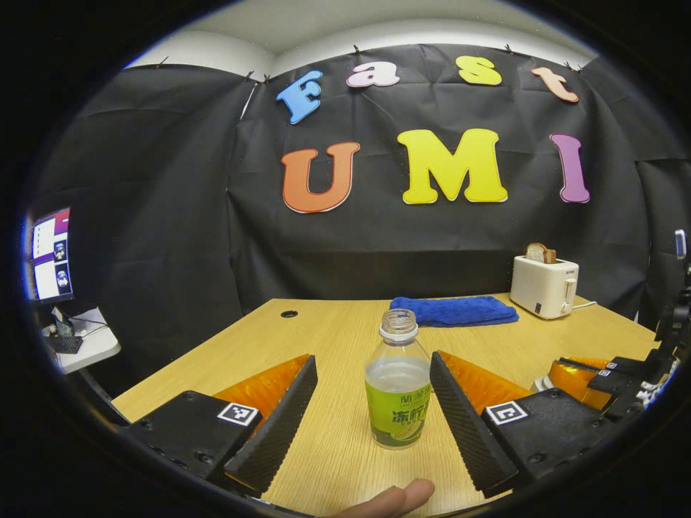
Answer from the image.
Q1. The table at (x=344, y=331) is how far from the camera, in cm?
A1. roughly 49.7 cm

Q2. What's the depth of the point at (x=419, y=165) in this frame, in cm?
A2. roughly 60.6 cm

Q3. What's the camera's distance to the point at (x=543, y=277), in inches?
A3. roughly 15.4 in

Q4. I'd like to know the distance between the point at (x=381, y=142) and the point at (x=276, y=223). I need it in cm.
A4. roughly 46.4 cm

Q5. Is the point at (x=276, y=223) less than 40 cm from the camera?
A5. nope

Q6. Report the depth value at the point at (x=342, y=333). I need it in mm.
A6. roughly 486 mm

